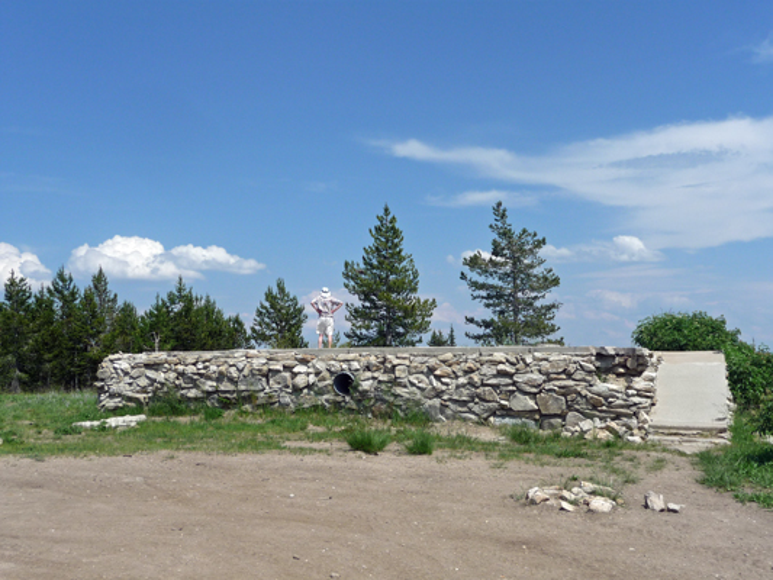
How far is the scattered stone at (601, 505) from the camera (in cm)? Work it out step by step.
Opposite edges: (588, 502), (613, 507)
Physical size ≈ 25.5 cm
Apparent size = √((613 - 588)² + (507 - 502)²) = 25 px
Focal length ≈ 630 px
Depth = focal length · physical size / apparent size = 630 · 25.5 / 25 = 642.6 cm
